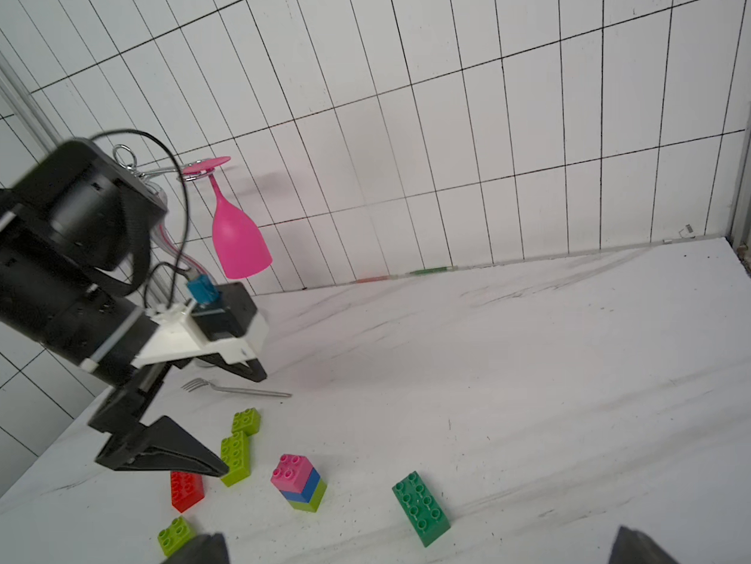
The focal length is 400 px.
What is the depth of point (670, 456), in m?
0.398
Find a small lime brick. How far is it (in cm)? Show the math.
Pixel: (234, 447)
Edges: (235, 435), (235, 482)
Size in the image = 482 − 435 = 47 px
True size ≈ 6.0 cm
Distance from the camera = focal length × true size ÷ size in the image = 400 × 6.0 ÷ 47 = 51.1 cm
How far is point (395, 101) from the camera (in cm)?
61.8
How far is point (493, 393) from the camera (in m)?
0.515
